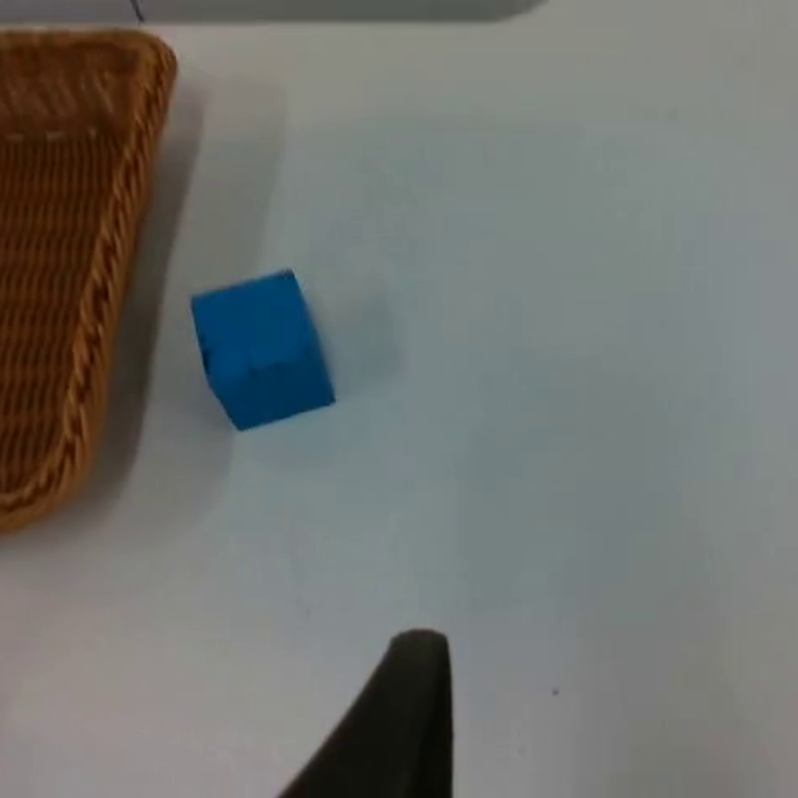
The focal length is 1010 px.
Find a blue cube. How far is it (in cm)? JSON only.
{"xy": [261, 349], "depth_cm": 45.4}
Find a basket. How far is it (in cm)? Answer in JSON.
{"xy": [49, 281], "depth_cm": 52.5}
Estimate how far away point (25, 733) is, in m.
0.425
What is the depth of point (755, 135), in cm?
56.3
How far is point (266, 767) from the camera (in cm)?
41.1
